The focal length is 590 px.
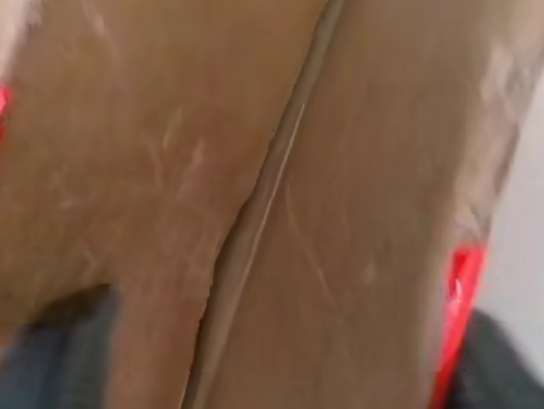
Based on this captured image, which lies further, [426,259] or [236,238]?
[236,238]

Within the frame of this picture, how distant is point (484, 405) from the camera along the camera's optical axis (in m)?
0.064

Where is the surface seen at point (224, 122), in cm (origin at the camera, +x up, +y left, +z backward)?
(1.6, 1.0, -11.5)

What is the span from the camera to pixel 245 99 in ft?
0.388

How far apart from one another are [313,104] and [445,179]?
0.057 m

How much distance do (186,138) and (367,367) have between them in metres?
0.054

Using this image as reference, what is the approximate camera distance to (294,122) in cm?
12.8

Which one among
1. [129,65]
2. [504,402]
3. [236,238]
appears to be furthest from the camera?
[236,238]

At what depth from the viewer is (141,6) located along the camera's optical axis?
9.2 centimetres

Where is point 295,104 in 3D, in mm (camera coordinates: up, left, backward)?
(21, -5, -129)

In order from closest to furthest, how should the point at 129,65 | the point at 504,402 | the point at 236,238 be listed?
1. the point at 504,402
2. the point at 129,65
3. the point at 236,238

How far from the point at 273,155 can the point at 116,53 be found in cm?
4.8

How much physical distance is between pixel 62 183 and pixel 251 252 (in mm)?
49

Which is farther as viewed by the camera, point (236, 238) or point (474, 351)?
point (236, 238)

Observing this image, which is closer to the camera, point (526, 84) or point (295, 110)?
point (526, 84)

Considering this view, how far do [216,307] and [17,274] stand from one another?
2.06 inches

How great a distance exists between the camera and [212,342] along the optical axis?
12.6cm

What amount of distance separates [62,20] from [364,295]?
56mm

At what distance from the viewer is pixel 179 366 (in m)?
0.125

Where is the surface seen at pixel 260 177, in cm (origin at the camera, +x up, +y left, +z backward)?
(0.6, 0.3, -12.9)

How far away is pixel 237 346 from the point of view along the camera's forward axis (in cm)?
12.0

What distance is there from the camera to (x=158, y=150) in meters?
0.101

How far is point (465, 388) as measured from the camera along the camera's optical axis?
65mm
